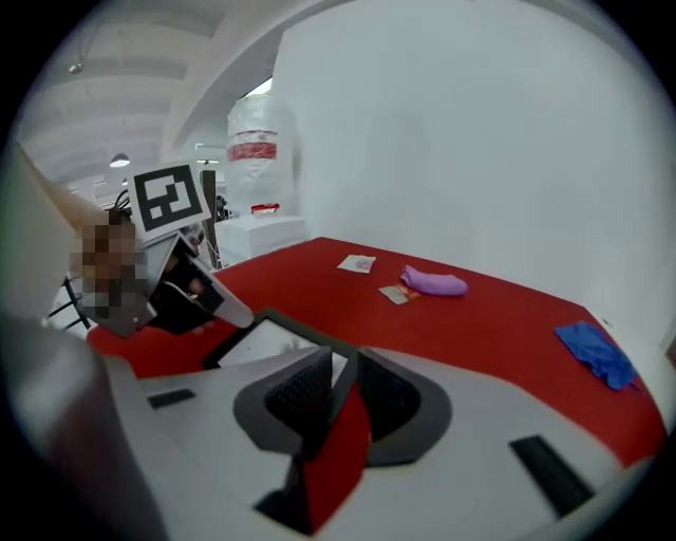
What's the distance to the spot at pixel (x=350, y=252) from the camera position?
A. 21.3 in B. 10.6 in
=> A.
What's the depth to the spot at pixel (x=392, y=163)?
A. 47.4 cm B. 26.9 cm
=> A.
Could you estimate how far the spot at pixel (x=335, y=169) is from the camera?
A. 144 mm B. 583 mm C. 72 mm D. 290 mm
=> B.
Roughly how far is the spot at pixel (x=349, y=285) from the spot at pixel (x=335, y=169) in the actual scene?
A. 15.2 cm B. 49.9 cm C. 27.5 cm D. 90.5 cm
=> B.
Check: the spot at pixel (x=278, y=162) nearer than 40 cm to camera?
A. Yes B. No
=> B.
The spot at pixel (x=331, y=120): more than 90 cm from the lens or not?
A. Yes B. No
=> B.
